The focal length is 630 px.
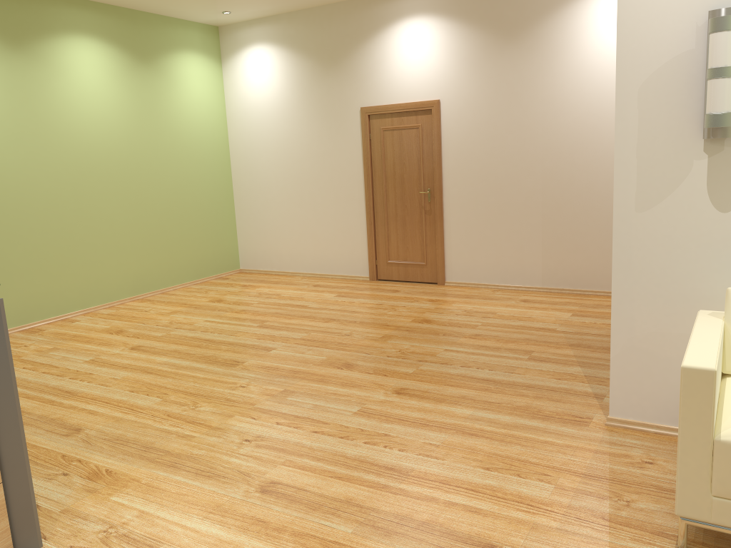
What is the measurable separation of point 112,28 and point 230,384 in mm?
4776

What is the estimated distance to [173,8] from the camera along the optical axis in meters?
7.37

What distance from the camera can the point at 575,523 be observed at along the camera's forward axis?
2.63 m

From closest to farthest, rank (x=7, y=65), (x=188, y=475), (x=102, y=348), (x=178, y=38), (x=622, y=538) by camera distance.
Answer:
(x=622, y=538) → (x=188, y=475) → (x=102, y=348) → (x=7, y=65) → (x=178, y=38)

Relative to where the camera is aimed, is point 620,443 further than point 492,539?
Yes

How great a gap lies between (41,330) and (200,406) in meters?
3.13

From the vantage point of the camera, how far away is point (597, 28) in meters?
6.11

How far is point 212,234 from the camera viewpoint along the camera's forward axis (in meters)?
8.58

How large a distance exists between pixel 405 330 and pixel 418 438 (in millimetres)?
2203

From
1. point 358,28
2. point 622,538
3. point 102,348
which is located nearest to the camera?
point 622,538

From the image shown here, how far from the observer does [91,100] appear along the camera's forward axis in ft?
22.7

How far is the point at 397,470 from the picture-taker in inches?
124

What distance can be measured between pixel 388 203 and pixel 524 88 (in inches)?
80.8

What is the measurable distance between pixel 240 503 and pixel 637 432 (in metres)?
2.12

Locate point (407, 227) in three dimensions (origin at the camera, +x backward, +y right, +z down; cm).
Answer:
(-758, 50, -55)

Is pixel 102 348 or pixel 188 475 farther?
pixel 102 348

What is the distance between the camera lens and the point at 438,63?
6.99m

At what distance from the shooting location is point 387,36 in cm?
725

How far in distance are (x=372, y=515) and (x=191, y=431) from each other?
56.9 inches

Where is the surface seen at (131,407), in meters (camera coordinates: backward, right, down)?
(-4.16, -1.54, 0.88)

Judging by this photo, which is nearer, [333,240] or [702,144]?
[702,144]

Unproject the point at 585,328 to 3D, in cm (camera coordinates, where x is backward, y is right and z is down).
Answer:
(-540, 187, 47)

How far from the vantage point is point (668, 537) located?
250 cm
